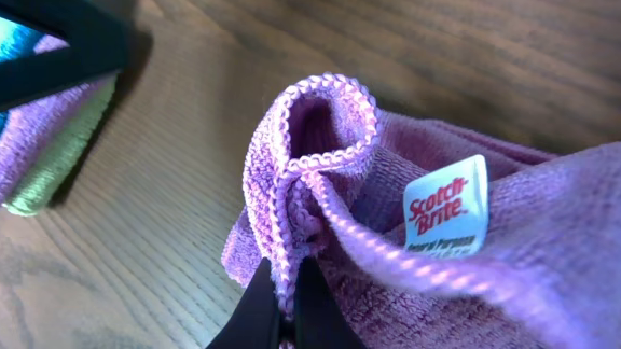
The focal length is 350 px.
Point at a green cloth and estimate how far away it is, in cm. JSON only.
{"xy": [30, 197], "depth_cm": 23.1}
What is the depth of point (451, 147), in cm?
13.5
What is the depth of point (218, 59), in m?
0.227
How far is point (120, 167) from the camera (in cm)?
23.7
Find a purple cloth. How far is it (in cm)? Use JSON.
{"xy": [37, 119], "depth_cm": 21.1}
